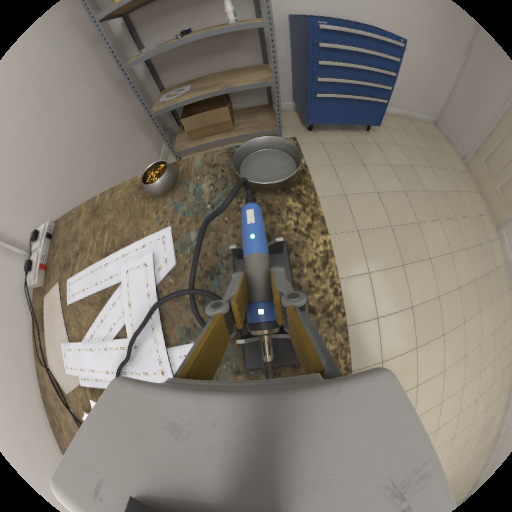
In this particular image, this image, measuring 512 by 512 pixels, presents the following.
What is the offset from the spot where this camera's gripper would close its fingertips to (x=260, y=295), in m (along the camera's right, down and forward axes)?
(0.001, 0.005, -0.004)

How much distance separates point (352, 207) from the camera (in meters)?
1.10

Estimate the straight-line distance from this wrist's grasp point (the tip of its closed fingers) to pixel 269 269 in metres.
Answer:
0.02

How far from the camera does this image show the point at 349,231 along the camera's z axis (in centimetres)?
105.9

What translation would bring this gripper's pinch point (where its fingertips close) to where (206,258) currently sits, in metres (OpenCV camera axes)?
(-0.074, -0.026, 0.103)

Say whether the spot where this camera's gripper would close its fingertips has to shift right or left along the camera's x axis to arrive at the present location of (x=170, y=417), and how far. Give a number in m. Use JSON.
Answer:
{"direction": "left", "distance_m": 0.025}

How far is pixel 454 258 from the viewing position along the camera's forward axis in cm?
88.5

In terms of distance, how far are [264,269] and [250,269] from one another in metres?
0.01

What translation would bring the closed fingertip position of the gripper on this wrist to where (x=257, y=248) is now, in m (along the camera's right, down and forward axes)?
(-0.001, -0.036, 0.009)

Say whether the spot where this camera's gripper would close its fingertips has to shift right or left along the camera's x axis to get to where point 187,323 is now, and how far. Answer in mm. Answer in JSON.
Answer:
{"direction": "left", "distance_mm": 98}

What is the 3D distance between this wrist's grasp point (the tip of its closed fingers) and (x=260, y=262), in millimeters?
24

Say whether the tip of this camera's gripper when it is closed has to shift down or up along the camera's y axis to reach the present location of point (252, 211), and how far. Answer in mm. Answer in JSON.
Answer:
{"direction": "up", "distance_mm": 74}

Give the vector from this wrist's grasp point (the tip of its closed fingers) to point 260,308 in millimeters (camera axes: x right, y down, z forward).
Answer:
(1, 15, -10)

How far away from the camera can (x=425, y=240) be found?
963 millimetres

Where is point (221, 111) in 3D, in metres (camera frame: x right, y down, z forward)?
(-0.249, -1.042, 1.116)

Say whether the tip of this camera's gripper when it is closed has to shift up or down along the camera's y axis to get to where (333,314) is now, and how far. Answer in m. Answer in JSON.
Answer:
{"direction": "down", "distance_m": 0.046}

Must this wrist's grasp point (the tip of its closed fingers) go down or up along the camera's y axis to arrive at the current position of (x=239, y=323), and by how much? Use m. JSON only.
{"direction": "down", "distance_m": 0.020}

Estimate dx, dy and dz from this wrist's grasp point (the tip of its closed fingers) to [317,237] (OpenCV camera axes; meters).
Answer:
(0.083, -0.055, 0.090)

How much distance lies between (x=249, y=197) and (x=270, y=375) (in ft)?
0.59
